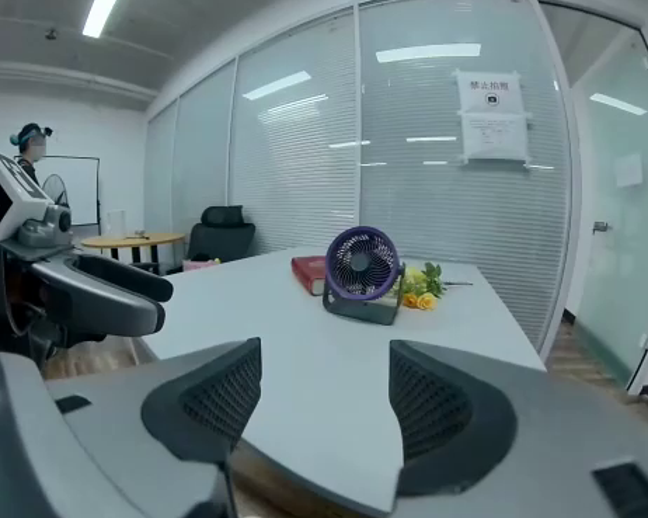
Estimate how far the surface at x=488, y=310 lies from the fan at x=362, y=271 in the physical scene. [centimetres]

35.4 cm

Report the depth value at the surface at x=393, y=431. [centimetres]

19.5 cm

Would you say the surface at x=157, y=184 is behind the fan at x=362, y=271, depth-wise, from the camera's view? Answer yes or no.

yes

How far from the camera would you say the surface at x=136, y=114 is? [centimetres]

225.1 cm

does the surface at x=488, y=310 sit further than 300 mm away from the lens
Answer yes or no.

yes

